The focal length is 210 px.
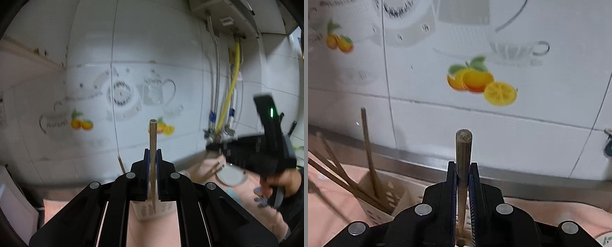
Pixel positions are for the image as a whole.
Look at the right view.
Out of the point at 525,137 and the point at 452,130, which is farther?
the point at 452,130

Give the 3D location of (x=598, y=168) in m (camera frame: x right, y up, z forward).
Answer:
(0.250, -0.084, 0.322)

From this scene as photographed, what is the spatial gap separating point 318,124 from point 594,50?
56.2 centimetres

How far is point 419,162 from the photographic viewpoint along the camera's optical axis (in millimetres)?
375

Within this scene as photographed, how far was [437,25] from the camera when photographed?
256 millimetres

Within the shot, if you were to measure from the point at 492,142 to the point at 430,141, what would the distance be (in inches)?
4.23

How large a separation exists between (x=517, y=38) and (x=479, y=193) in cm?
21.3

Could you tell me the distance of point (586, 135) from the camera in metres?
0.294

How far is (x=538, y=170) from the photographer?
1.158 feet

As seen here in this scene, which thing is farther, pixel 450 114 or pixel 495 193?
pixel 450 114

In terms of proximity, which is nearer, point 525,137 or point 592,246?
point 592,246

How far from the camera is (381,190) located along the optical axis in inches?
12.75

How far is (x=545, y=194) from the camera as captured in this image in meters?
0.347

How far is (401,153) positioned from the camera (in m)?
0.390

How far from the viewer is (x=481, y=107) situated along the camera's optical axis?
1.014 ft

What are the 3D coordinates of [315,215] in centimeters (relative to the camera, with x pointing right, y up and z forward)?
(-31.2, -20.2, 35.4)

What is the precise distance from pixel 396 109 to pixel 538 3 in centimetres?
27.0
